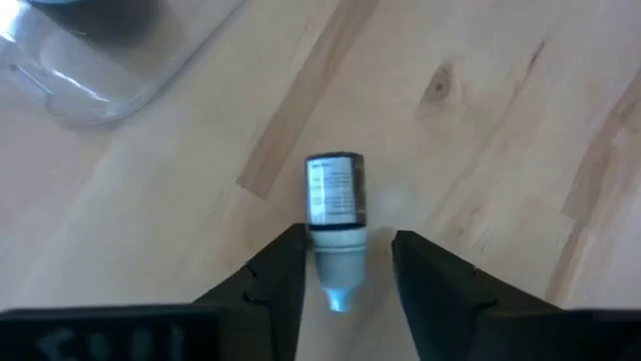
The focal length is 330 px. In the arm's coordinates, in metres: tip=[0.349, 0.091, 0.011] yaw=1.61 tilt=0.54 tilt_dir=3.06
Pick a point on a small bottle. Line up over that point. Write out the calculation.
Small bottle: at (337, 214)
Going straight down, the gripper lands at: (353, 240)
Gap right in the image ~ -0.007 m
Gap up in the image ~ 0.007 m
Image right, in the arm's axes = (cos(yaw), sin(yaw)) = (cos(1.61), sin(1.61)) = (-0.039, 0.999)
Image up, in the arm's axes = (-sin(yaw), cos(yaw)) = (-0.999, -0.039)
Move = gap right * image right + gap up * image up = -0.007 * (-0.039, 0.999) + 0.007 * (-0.999, -0.039) = (-0.007, -0.007) m
Goal = tip + move = (0.349, 0.091) + (-0.007, -0.007) = (0.342, 0.084) m
Distance to move = sqrt((-0.007)**2 + (-0.007)**2) = 0.010 m
Lined up to begin with (within 0.02 m)? 0.010 < 0.02, so yes
